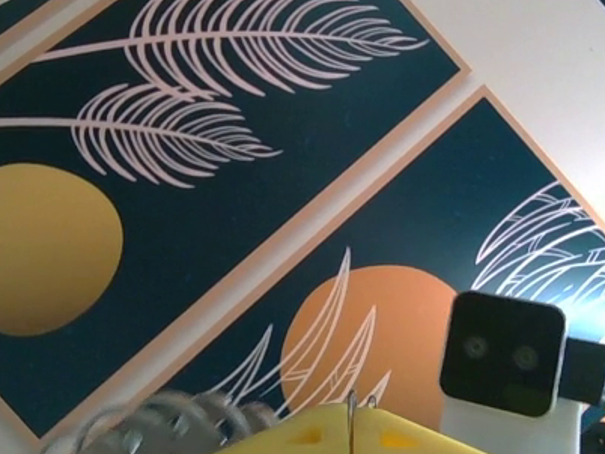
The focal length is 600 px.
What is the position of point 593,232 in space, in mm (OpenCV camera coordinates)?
(349, 6, 691)

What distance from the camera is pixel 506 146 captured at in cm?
69.1

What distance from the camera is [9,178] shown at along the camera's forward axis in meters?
0.634

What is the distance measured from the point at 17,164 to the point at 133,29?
191 millimetres

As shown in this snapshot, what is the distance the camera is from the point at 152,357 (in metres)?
0.630

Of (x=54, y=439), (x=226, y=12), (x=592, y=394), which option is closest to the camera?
(x=592, y=394)

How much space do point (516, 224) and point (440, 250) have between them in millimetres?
99

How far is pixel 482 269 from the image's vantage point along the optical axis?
0.674m

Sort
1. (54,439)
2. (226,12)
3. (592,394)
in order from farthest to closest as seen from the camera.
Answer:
(226,12), (54,439), (592,394)

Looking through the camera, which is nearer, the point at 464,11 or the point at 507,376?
the point at 507,376

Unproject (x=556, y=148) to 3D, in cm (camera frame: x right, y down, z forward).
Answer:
(30.5, -9.5, 69.6)

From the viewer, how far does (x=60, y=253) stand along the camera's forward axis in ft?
2.071

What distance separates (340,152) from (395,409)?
0.291 meters

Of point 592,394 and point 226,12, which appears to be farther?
point 226,12

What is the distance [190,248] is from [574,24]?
0.537m

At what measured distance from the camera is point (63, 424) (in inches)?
24.13

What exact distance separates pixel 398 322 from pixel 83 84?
1.406 feet

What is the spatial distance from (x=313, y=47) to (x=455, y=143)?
0.649ft

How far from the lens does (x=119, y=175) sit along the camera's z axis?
64.5cm

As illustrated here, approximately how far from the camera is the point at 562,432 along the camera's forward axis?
206 mm

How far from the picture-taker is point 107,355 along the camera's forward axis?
0.625 m

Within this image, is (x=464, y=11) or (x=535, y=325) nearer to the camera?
(x=535, y=325)

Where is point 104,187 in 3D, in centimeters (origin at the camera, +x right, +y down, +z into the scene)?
(-20.9, -4.2, 64.3)
